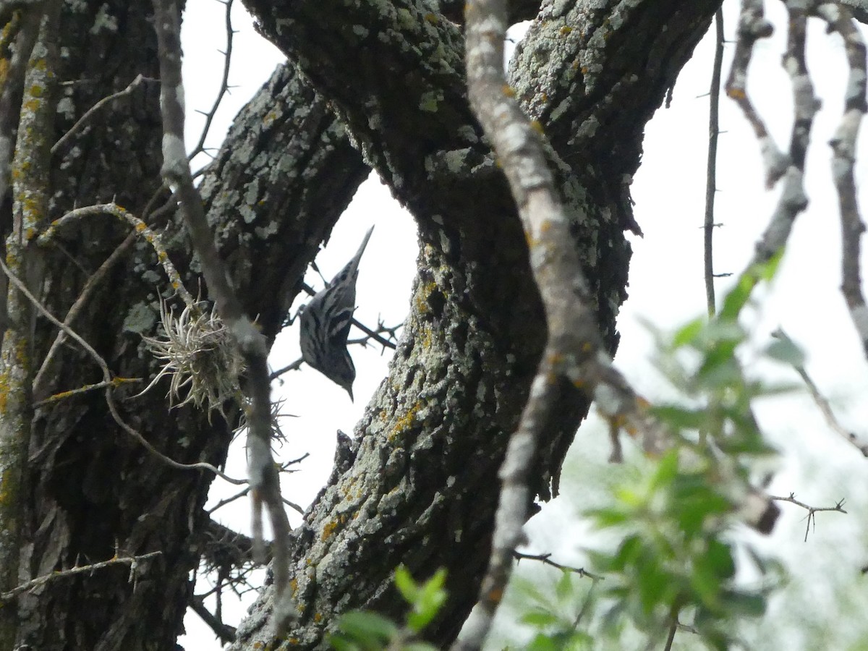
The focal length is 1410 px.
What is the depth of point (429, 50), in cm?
86.2
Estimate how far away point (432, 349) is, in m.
0.954
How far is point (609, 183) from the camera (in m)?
0.932
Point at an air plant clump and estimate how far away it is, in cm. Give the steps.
Position in the image: (196, 357)
Opposite edges: (162, 301), (224, 417)
Span in pixels = sqrt((224 - 162)^2 + (417 - 301)^2) = 132 px
Actual span ≈ 8.9 cm
Depth = focal length * actual span / span in pixels = 1410 * 8.9 / 132 = 95.1 cm
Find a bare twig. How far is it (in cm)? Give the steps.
Position in the image: (713, 165)
Opposite edges: (708, 313), (719, 9)
Span in pixels = sqrt((719 - 708)^2 + (313 - 9)^2) = 304 px
Actual span ≈ 20.2 cm
Depth = focal length * actual span / span in pixels = 1410 * 20.2 / 304 = 93.7 cm
